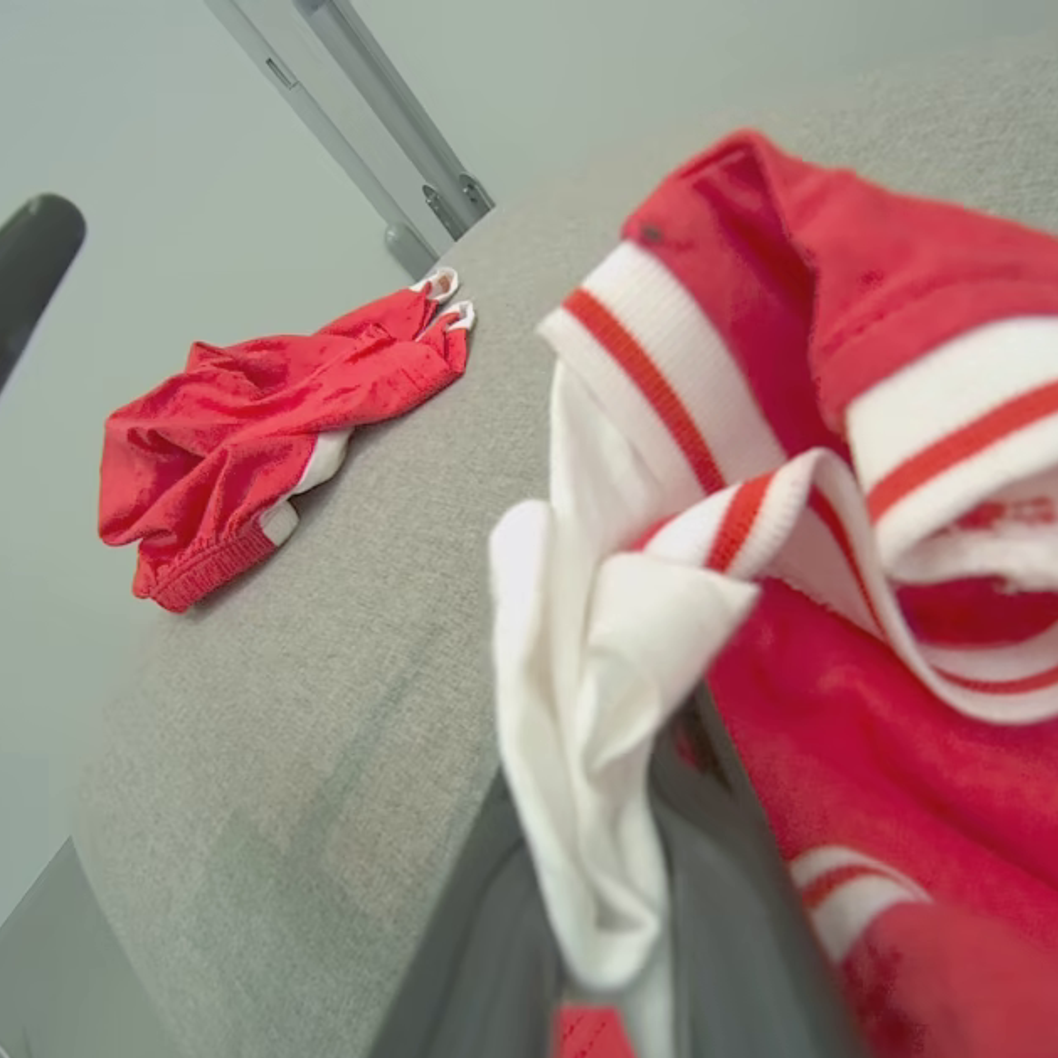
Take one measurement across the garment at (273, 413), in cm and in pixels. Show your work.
True size ~ 23.2 cm
Edges: (117, 544), (446, 269)
Size in the image = sqrt((446 - 117)**2 + (544 - 269)**2) = 429 px
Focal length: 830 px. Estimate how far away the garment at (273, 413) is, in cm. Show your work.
Distance from the camera = focal length * true size / size in the image = 830 * 23.2 / 429 = 44.9 cm
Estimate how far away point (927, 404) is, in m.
0.088
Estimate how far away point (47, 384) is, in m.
0.822
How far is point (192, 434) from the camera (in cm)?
40.2
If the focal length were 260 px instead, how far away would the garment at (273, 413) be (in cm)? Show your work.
Distance from the camera = focal length * true size / size in the image = 260 * 23.2 / 429 = 14.1 cm
